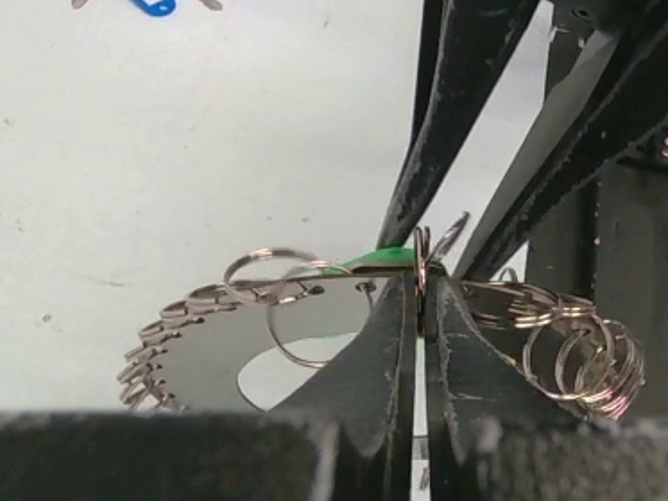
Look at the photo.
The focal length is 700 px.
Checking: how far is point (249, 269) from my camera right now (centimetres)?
40.7 cm
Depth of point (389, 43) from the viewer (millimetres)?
497 mm
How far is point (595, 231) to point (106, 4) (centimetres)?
36.5 cm
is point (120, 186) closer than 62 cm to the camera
Yes
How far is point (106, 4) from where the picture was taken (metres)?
0.495 m
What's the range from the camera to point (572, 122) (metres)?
0.134 m
